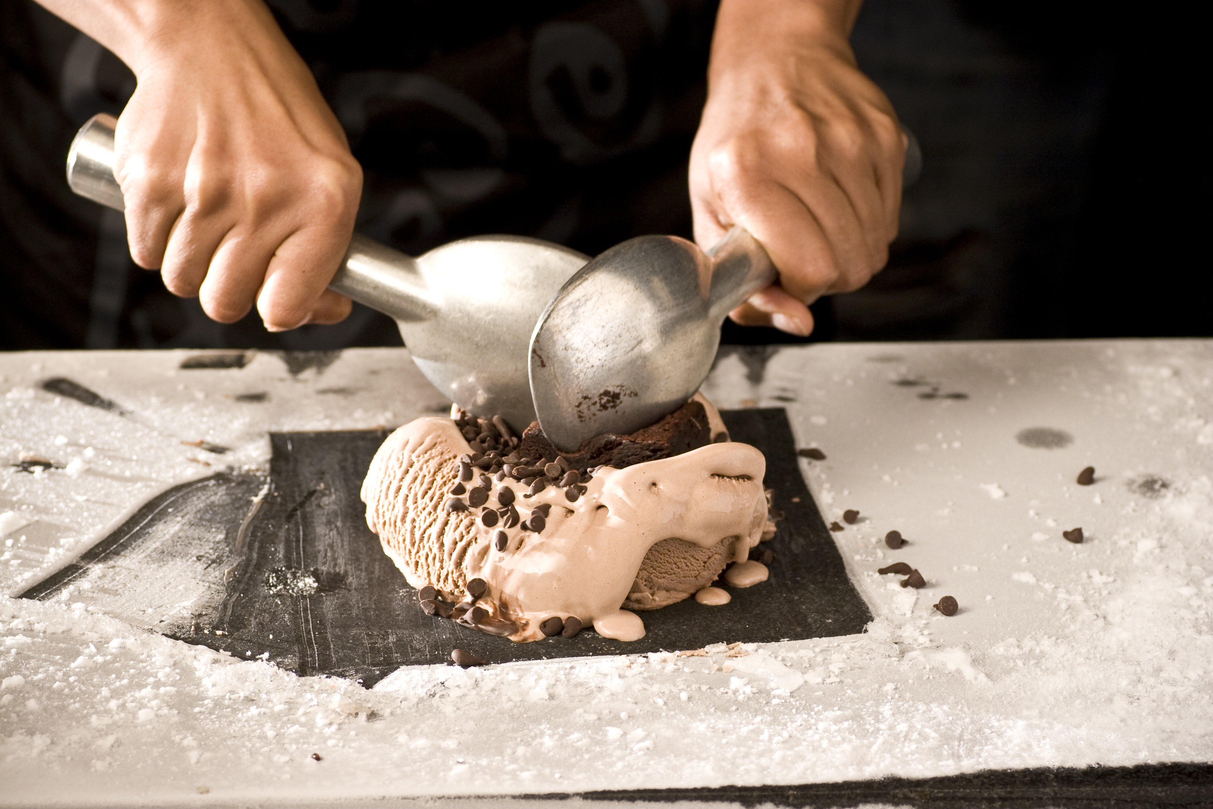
(1) what depth is point <444, 648> at
Solution: 611mm
(2) Estimate depth: the metal handle located at <351, 278>.
Solution: 646mm
(3) How far from the camera would you say the metal ice cream spatula located at <420, 294> is?
Solution: 644mm
(4) Is the separation between point <445, 40> and the camera under 2000mm?
Solution: Yes
(5) Estimate how far the metal ice cream spatula located at <420, 294> lies from the metal handle located at <351, 278> in the physical scene.
Solution: 29mm
(6) what is distance of point <1124, 607> to the camera
Solution: 632mm
(7) How far into the scene is point <707, 300>, counting from the camera?
Solution: 634mm
